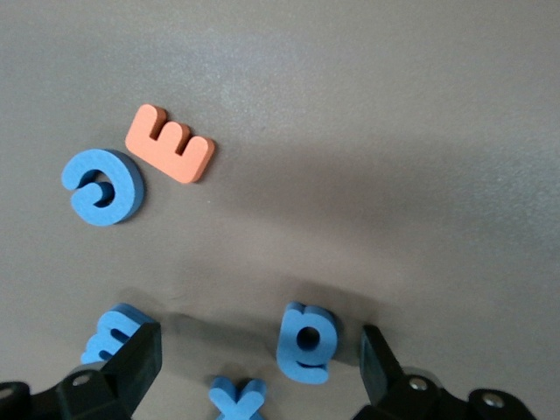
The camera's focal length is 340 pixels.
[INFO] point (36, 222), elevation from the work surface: 0.0 cm.
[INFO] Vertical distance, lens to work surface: 13.4 cm.
